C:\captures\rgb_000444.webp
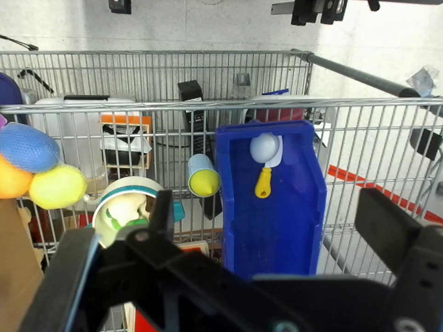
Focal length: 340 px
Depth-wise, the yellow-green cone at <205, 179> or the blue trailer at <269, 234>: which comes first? yellow-green cone
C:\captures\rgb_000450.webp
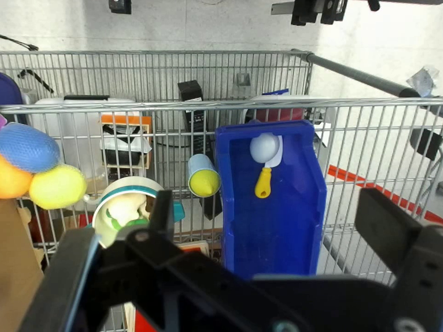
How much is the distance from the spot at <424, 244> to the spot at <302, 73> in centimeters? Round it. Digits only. 120
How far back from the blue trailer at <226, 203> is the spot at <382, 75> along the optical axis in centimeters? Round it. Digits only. 87
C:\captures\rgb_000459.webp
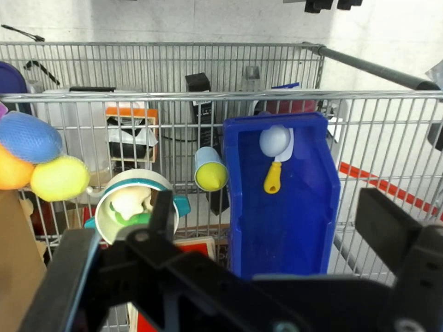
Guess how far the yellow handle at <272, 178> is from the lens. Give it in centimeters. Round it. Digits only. 54
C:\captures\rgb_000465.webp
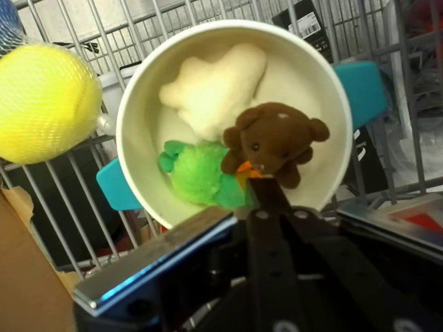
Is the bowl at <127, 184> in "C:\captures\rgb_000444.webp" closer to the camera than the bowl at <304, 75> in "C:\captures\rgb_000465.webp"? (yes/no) no
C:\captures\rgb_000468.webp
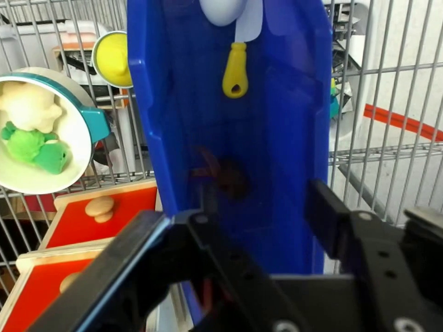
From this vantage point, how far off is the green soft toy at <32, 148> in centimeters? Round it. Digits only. 35
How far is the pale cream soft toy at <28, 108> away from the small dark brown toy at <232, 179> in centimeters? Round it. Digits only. 24
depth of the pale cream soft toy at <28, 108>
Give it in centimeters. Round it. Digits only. 34
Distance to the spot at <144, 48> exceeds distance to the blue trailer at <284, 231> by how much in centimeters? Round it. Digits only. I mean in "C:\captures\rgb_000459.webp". 48
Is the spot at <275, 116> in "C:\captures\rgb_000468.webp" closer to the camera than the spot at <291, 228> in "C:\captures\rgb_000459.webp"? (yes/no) yes
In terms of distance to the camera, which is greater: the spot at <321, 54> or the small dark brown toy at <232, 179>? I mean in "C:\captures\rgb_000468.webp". small dark brown toy at <232, 179>
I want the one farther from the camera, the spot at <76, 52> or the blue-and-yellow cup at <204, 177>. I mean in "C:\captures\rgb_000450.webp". spot at <76, 52>
